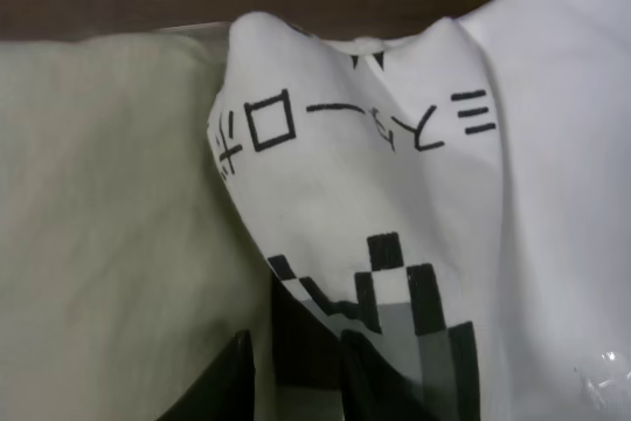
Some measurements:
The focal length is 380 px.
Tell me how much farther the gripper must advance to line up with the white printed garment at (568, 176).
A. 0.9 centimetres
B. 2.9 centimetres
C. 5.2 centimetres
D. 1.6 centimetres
C.
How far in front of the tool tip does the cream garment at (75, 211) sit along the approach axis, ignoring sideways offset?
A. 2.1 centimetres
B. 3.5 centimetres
A.
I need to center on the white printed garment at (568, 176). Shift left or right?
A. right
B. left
A.
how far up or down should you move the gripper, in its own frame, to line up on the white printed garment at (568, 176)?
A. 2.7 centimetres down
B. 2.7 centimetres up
B.
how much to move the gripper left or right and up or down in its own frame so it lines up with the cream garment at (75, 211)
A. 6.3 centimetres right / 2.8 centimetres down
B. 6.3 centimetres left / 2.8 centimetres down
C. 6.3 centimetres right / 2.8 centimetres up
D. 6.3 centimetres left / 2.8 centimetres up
D.
